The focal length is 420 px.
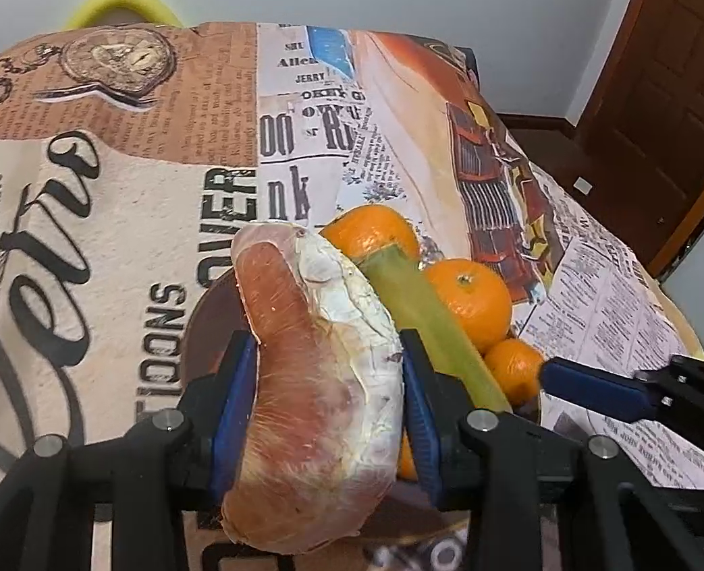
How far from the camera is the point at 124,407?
17.6 centimetres

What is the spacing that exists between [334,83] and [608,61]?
76.12 inches

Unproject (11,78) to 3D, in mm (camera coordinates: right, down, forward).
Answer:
(-319, -183, 253)

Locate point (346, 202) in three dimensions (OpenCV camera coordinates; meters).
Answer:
(-0.004, -0.064, 0.314)

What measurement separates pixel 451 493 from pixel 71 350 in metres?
0.205

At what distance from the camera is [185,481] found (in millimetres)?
67

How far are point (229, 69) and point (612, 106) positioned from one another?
1.992 metres

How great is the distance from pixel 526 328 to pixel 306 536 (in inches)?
8.75

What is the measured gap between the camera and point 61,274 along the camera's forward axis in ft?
0.669

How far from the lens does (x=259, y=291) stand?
0.407 feet

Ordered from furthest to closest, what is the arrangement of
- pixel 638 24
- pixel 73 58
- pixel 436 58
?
pixel 638 24 > pixel 436 58 > pixel 73 58

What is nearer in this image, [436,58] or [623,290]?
[623,290]

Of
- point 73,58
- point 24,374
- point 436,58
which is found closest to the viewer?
point 24,374

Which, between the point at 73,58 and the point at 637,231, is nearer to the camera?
the point at 73,58

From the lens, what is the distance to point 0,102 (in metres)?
0.242

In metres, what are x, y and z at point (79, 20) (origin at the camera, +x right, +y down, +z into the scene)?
(-0.715, -0.675, 0.744)

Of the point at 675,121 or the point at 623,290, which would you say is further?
the point at 675,121

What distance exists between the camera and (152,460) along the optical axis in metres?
0.065

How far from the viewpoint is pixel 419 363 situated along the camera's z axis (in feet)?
0.339

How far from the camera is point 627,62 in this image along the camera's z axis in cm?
144.5

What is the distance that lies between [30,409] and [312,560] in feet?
0.502

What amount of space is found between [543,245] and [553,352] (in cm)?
11.2

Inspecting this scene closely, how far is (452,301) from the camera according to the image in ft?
0.719
